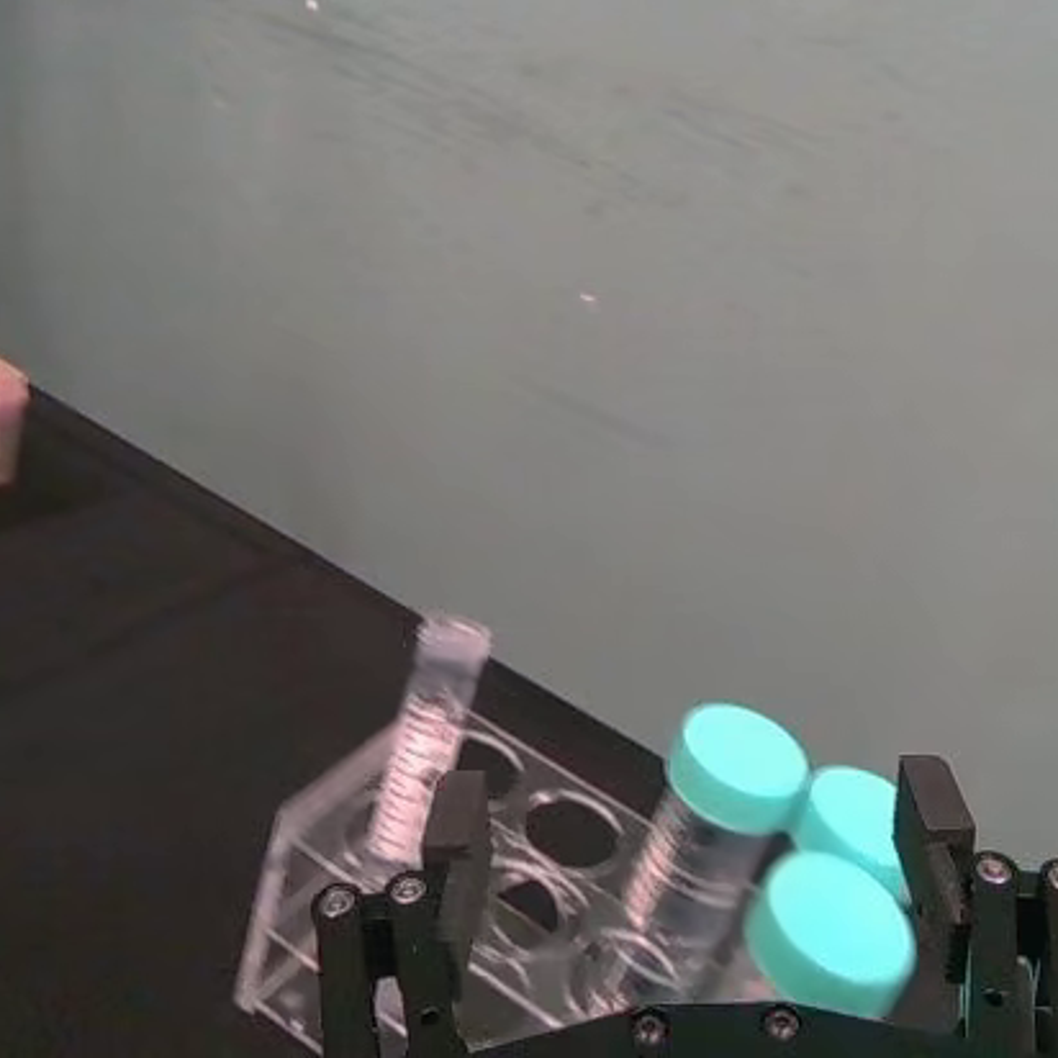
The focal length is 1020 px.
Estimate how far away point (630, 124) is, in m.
0.735
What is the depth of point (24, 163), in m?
0.979
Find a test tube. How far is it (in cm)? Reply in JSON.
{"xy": [825, 930], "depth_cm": 21.4}
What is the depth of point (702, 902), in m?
0.263
